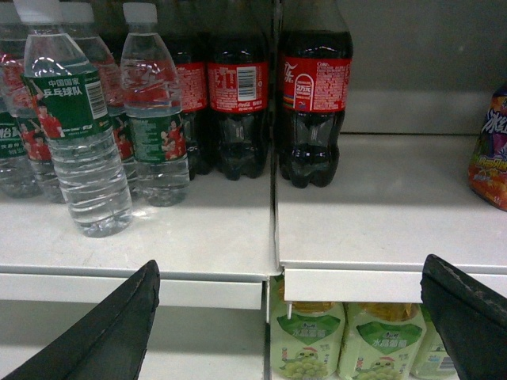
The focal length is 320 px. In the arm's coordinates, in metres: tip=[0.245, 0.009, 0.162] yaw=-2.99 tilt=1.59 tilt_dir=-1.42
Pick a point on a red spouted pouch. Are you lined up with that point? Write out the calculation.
Red spouted pouch: pixel (488, 162)
Spot straight below the gripper: below the image
Error right in the image ≈ 0.267 m
Error up in the image ≈ 0.280 m
Image right, in the arm's axes = (cos(yaw), sin(yaw)) = (cos(-2.99), sin(-2.99)) = (-0.989, -0.151)
Image up, in the arm's axes = (-sin(yaw), cos(yaw)) = (0.151, -0.989)
Move = error right * image right + error up * image up = 0.267 * (-0.989, -0.151) + 0.280 * (0.151, -0.989) = (-0.222, -0.317) m
Target = tip + move = (0.245, 0.009) + (-0.222, -0.317) = (0.023, -0.308) m
Length of the move = sqrt((-0.222)^2 + (-0.317)^2) = 0.387 m
Lined up (within 0.02 m)? 0.387 >= 0.02, so no
